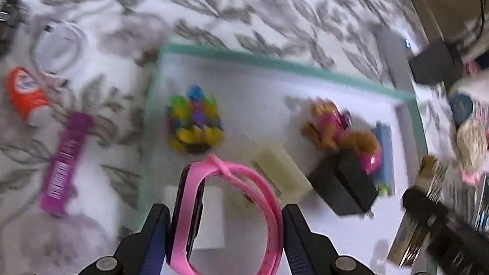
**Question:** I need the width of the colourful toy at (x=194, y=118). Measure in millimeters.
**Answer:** Looks like 37 mm.

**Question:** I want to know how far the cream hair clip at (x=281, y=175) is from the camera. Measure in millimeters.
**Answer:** The cream hair clip at (x=281, y=175) sits about 201 mm away.

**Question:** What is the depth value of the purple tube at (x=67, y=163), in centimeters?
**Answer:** I'd say 18.2 cm.

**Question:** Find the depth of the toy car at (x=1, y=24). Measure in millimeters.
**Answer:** Roughly 179 mm from the viewpoint.

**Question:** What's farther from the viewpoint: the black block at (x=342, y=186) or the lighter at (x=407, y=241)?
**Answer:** Probably the black block.

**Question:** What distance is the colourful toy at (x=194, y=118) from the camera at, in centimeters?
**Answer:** Roughly 18.7 cm.

